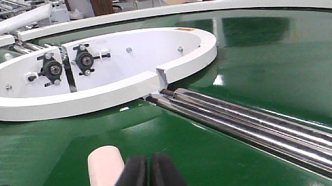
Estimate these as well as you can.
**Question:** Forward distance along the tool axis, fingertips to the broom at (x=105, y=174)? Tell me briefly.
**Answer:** 19.4 cm in the pointing direction.

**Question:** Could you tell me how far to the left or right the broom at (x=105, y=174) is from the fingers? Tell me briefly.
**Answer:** Roughly 3.9 cm left for the broom at (x=105, y=174).

